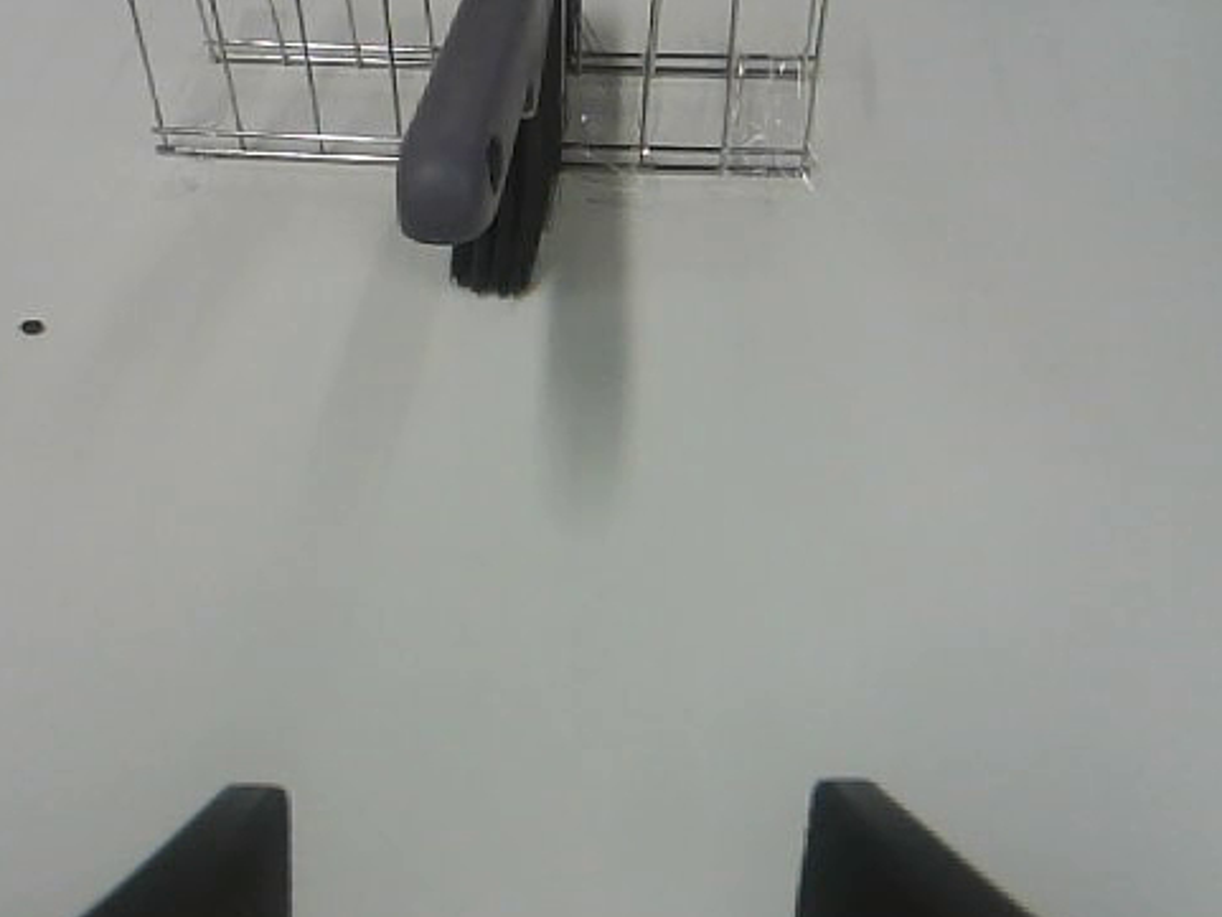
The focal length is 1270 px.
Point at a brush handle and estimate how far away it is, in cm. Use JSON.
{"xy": [486, 72], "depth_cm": 37.1}
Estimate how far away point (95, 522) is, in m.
0.446
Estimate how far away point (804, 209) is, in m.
0.553
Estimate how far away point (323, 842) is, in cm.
36.8
